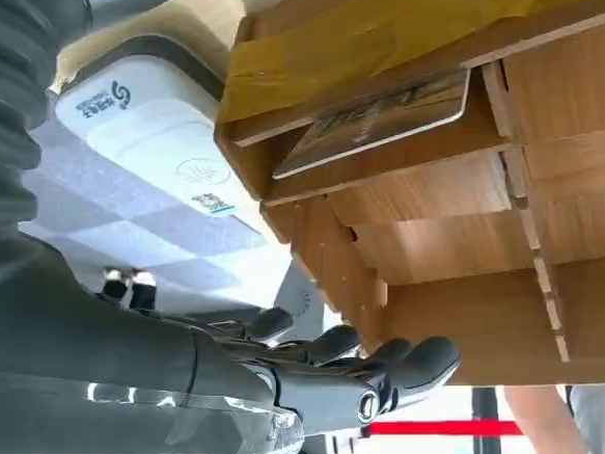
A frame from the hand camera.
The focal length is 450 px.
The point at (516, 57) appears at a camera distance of 14.6 cm.
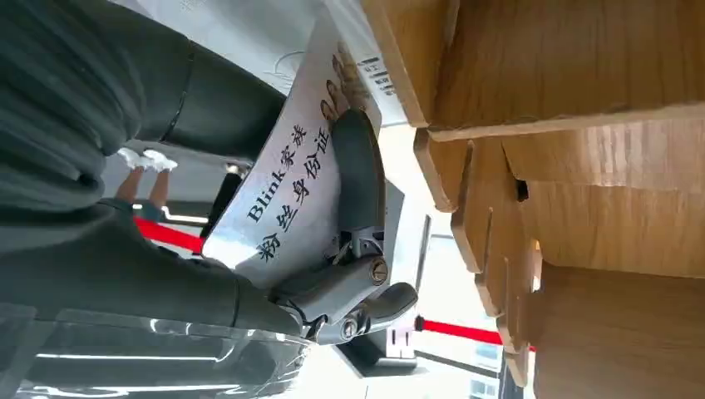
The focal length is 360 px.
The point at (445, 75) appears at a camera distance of 7.9 cm.
